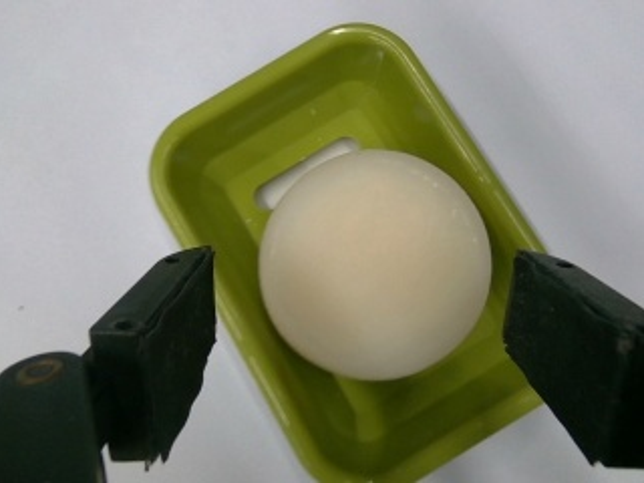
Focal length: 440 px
Query: What distance is the round cream soap at (x=375, y=264) from the camera at? It may not be in the frame, in which case answer 'null'.
Result: 11.7 cm
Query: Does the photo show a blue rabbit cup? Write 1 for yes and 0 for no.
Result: 0
